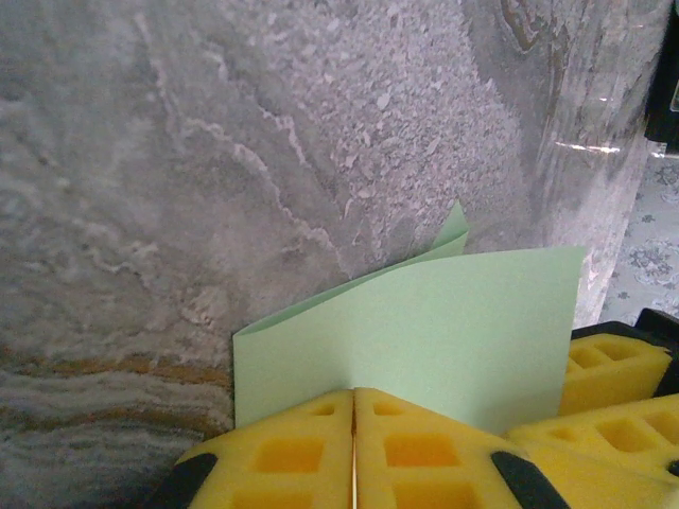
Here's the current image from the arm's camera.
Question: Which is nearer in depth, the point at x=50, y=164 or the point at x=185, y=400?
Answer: The point at x=50, y=164.

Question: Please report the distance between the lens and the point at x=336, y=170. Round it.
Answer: Around 7 centimeters.

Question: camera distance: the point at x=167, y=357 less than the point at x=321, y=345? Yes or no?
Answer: Yes.

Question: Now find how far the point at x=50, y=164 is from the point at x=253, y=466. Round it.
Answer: Around 5 centimeters.

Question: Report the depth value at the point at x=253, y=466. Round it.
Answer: Around 6 centimeters.

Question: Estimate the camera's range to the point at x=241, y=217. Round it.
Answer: Around 6 centimeters.

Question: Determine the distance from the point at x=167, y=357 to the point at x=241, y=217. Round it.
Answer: Around 2 centimeters.

